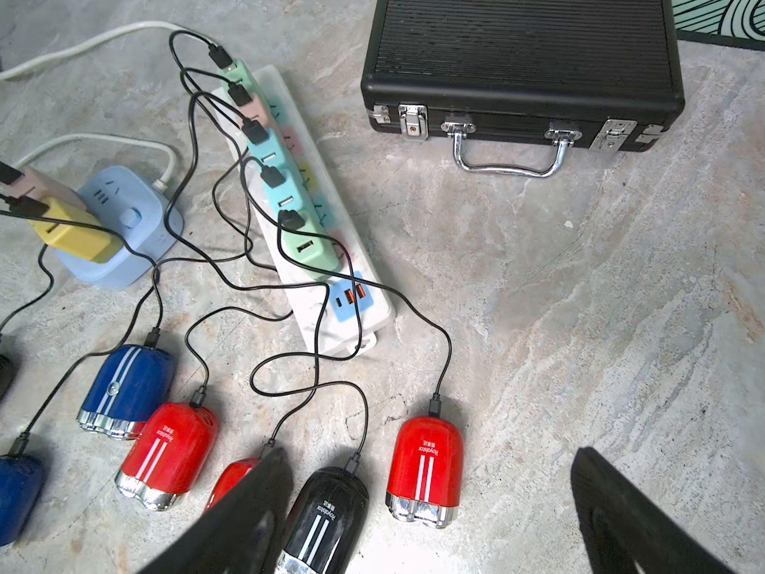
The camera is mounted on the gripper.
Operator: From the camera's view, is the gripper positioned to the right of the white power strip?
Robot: Yes.
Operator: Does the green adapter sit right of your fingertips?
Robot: No.
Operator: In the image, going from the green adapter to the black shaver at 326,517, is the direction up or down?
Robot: Down.
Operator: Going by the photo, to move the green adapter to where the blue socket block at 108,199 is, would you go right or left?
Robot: Left.
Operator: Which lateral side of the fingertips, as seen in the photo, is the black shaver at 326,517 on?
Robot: Left.
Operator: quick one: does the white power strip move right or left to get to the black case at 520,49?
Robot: Right.
